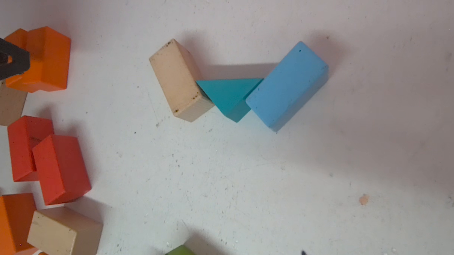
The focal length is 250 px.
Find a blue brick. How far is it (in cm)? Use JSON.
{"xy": [297, 77], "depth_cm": 17.9}
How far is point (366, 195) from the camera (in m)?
0.185
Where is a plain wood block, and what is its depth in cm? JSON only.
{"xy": [64, 233], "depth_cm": 22.9}
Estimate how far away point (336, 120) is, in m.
0.198
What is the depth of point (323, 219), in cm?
19.1
